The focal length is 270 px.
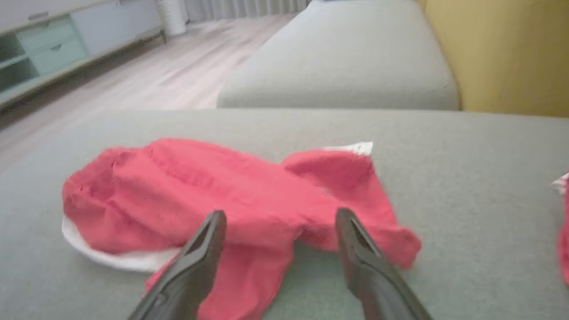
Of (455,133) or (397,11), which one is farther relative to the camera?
(397,11)

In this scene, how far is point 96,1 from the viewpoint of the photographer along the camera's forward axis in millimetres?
2222

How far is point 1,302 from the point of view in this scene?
22.3 centimetres

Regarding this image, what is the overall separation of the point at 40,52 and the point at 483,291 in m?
2.599

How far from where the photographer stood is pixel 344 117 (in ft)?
1.342

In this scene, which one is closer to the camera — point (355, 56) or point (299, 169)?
point (299, 169)

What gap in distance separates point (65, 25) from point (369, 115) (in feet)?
8.269

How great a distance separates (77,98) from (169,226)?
88.58 inches

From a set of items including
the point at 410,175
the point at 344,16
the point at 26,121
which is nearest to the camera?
the point at 410,175

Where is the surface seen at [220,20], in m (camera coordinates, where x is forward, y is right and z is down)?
(3.746, -0.844, -1.803)

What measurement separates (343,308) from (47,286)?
0.270 meters

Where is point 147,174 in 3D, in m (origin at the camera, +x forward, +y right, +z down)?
(0.229, -0.118, 0.012)

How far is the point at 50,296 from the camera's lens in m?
0.221

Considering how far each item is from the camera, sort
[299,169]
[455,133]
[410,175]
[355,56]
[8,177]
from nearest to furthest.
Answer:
[299,169], [410,175], [455,133], [8,177], [355,56]

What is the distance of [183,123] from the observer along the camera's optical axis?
462mm

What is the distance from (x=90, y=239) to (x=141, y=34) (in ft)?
9.899

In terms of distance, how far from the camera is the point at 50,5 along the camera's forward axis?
7.188 ft

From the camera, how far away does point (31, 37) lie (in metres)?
1.794

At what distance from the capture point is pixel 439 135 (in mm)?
338

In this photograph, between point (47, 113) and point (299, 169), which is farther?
point (47, 113)

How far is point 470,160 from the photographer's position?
0.288 metres

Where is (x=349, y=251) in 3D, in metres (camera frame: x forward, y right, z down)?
(0.083, 0.021, 0.029)

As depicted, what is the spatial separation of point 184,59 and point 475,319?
258.7 centimetres
